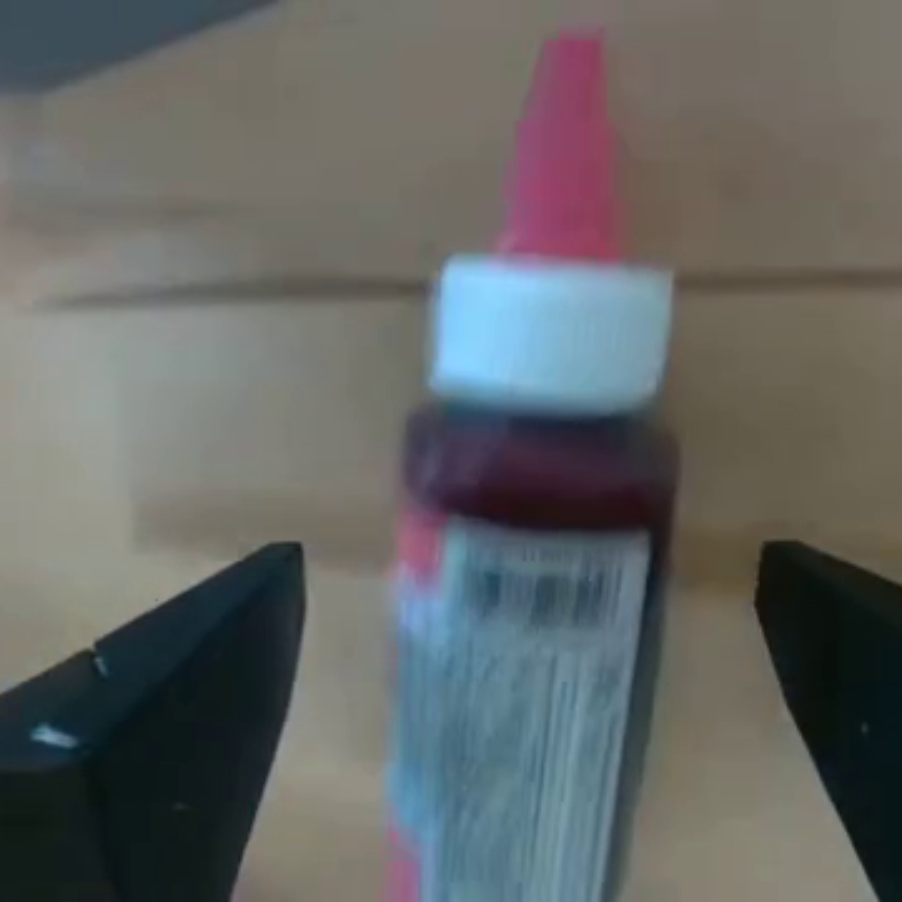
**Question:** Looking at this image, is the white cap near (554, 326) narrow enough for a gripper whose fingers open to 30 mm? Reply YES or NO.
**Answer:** YES.

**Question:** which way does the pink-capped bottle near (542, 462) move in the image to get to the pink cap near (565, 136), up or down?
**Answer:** up

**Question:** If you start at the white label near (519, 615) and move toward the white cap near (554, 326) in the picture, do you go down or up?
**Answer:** up

